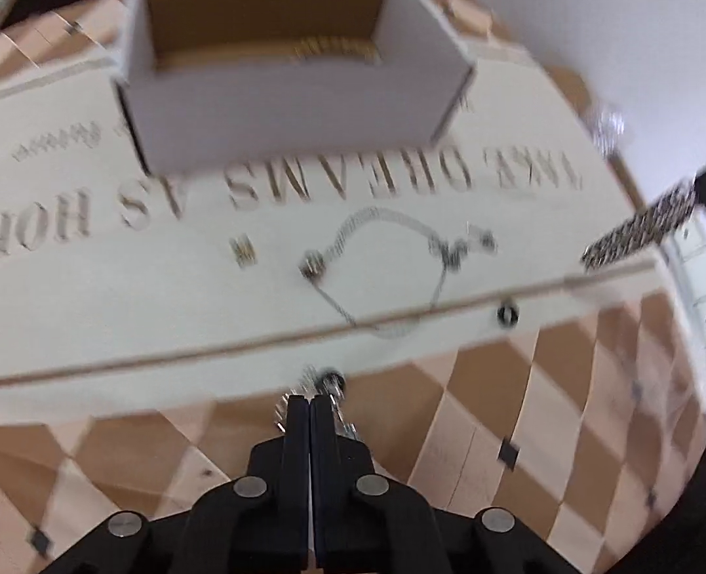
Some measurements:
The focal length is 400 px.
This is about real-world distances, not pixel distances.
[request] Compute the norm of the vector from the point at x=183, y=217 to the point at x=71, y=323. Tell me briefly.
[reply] Close to 80 millimeters.
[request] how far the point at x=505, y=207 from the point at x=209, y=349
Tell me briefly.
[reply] 197 millimeters or so.
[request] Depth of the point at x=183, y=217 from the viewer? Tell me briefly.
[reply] About 194 millimeters.
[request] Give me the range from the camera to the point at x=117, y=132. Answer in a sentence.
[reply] Its depth is about 205 millimeters.
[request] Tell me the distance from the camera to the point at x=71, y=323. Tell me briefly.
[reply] Somewhere near 161 millimeters.
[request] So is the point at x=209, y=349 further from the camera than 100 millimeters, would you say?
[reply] Yes.
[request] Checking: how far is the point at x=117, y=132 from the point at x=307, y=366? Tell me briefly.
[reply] Looks like 182 millimeters.
